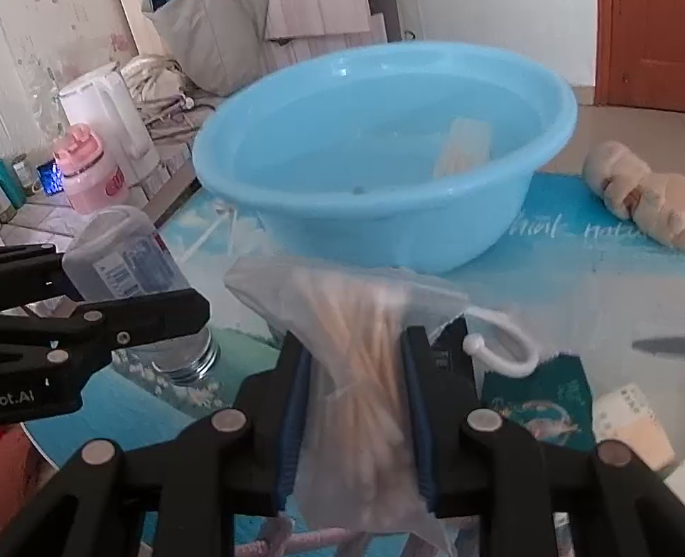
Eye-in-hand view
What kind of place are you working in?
It looks like a room in a home, with a table covered in a blue patterned surface.
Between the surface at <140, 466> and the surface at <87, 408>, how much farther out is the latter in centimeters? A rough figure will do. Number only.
17
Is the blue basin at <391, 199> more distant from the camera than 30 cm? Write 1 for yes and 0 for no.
0
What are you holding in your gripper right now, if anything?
I'm holding a clear plastic bag of thin sticks that look like cotton swabs.
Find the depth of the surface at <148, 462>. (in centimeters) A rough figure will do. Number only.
7
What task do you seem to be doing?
Picking up or moving a bag of swabs.
